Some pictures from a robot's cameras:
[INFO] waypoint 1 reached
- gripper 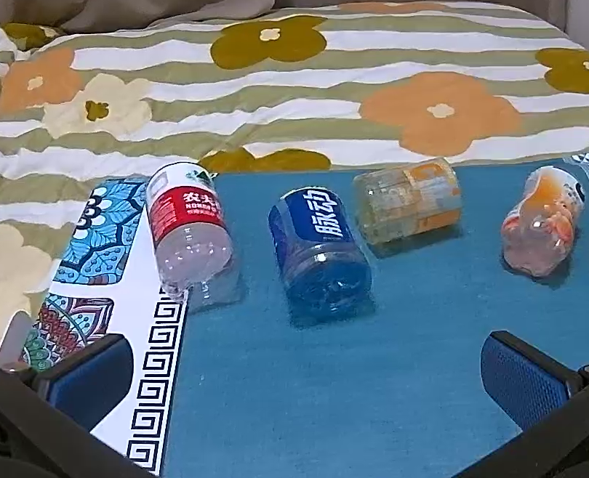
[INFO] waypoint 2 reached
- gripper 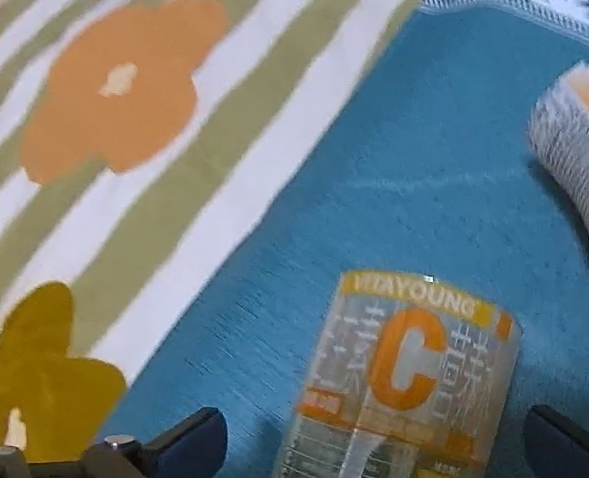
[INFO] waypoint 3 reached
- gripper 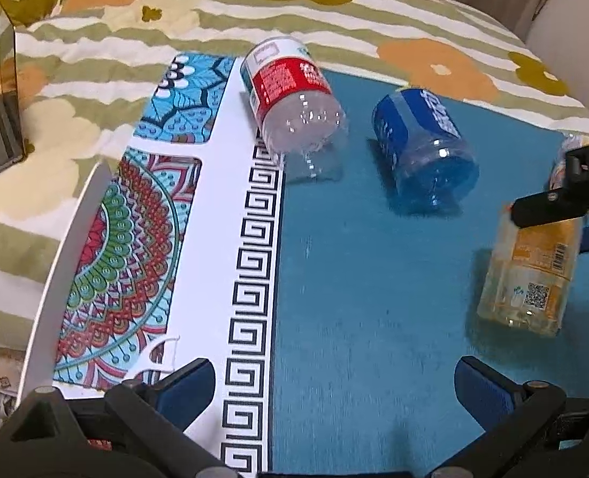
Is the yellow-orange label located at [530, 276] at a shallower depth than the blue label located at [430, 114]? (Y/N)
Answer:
Y.
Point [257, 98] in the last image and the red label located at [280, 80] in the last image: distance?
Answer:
0.9 inches.
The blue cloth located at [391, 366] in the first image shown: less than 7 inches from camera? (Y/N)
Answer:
N.
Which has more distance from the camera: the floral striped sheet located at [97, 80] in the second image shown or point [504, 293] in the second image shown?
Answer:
The floral striped sheet located at [97, 80] in the second image shown.
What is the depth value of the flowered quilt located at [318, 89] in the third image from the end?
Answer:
40.2 inches.
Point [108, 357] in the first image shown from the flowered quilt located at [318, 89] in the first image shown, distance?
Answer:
37.6 inches.
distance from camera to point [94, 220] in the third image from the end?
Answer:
19.9 inches.
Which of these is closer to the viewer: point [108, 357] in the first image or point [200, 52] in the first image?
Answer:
Point [108, 357] in the first image.
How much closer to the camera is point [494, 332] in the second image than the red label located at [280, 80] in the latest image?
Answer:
6.4 inches.
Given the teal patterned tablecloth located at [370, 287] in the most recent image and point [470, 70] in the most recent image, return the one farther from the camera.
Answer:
Point [470, 70] in the most recent image.
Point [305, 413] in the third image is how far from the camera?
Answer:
8.1 inches.
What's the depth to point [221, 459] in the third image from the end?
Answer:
12.9 inches.
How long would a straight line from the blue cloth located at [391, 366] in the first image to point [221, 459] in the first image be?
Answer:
5.2 inches.
